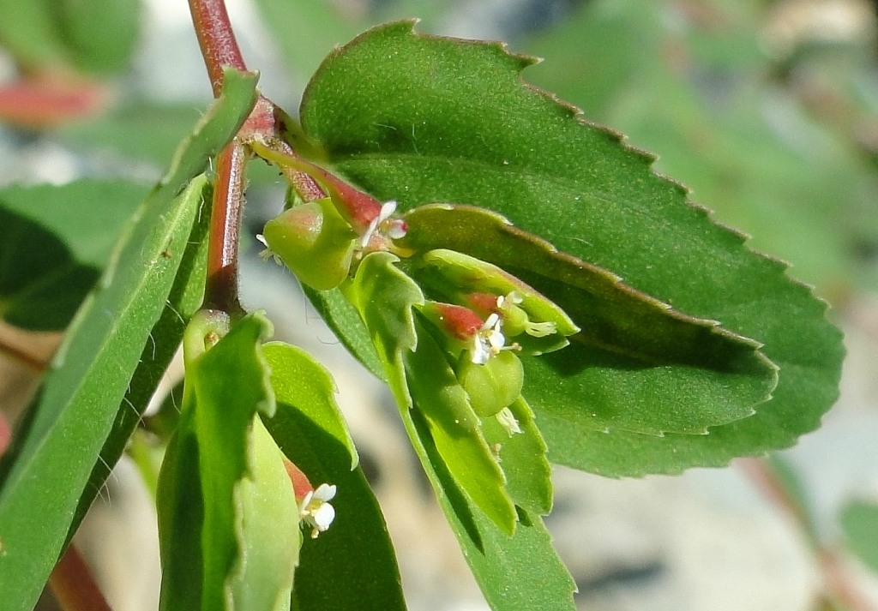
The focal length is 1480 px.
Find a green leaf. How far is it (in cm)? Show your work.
Pixel: (586, 215)
Opposite edges: (353, 44), (796, 434)
Apparent size = √((796 - 353)² + (434 - 44)²) = 590 px
True size ≈ 1.7 cm
Distance = focal length · true size / apparent size = 1480 · 1.7 / 590 = 4.3 cm
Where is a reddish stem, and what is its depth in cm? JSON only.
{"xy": [225, 230], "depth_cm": 3.9}
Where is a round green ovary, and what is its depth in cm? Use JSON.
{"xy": [491, 382], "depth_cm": 3.8}
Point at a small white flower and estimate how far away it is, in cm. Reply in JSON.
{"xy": [318, 509], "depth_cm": 3.7}
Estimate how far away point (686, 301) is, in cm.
4.3
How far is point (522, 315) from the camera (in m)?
0.038
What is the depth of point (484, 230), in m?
0.038
